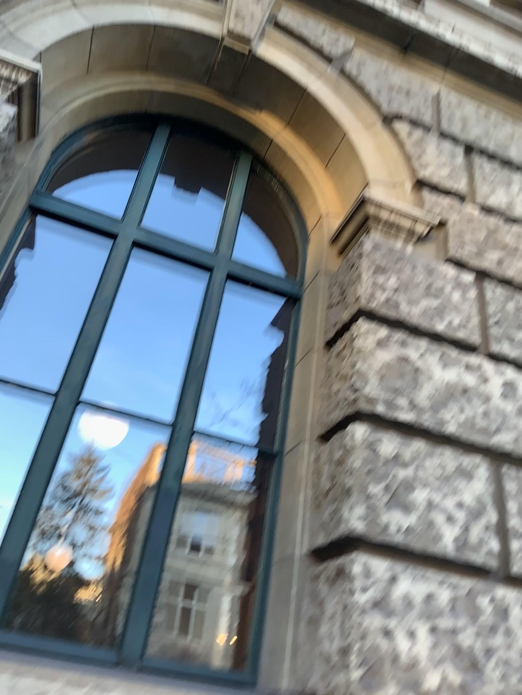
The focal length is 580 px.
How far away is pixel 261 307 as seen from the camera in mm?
3365

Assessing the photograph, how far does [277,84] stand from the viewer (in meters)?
3.51

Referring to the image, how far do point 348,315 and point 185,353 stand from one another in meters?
0.86

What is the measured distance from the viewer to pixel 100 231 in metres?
3.12

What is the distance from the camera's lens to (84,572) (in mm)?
2307

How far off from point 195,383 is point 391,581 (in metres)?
1.27

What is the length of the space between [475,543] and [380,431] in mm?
543

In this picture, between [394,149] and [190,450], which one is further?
[394,149]

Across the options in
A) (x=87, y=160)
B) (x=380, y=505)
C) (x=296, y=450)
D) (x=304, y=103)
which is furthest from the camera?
(x=87, y=160)

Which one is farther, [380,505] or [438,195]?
[438,195]

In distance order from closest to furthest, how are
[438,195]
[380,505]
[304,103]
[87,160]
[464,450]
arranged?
[380,505]
[464,450]
[438,195]
[304,103]
[87,160]

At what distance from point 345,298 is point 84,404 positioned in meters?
1.31

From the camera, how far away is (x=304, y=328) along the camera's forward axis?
3117mm

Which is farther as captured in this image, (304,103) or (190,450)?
(304,103)

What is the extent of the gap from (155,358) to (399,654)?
168 centimetres

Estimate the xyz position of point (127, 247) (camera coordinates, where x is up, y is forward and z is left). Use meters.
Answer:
(0.50, 3.08, 0.70)

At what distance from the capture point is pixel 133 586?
2.32 metres

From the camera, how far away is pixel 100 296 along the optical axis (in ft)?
9.39

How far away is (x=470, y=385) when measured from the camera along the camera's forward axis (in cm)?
257

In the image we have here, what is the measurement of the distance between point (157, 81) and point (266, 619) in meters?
2.98

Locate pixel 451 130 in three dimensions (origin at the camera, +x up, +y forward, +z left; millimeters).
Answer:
(1344, 3697, -1222)

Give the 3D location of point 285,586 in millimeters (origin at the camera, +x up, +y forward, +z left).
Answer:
(-1005, 2361, -104)

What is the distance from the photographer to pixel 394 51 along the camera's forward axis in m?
3.85
